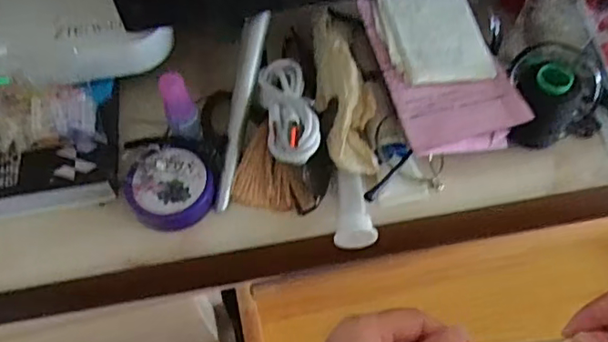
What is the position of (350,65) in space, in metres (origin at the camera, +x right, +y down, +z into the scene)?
(0.028, -0.062, 0.335)

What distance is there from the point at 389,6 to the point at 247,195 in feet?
0.473

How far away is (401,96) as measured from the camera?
1.062ft

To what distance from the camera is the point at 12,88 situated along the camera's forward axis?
343 mm

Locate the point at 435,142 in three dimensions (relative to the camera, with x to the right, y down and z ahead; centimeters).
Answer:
(7.3, -1.6, 31.5)

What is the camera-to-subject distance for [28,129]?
0.338 meters

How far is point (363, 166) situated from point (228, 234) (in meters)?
0.091

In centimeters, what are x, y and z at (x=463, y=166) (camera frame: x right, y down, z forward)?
(9.9, -0.3, 34.9)

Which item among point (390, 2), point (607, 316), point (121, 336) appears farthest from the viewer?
point (121, 336)

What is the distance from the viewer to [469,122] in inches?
12.63

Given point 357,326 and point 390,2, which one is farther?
point 390,2

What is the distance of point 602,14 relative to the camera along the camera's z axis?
1.186 ft

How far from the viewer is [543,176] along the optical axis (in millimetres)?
353

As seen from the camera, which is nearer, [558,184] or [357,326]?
[357,326]

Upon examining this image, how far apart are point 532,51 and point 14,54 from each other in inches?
12.79

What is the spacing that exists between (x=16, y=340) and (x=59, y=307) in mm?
116

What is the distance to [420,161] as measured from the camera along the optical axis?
0.339 meters

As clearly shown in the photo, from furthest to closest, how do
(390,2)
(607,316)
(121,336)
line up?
1. (121,336)
2. (390,2)
3. (607,316)

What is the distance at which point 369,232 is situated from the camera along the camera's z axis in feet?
1.057

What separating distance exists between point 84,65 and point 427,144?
213mm

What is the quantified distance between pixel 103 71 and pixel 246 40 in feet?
0.302

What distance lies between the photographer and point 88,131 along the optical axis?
0.342m
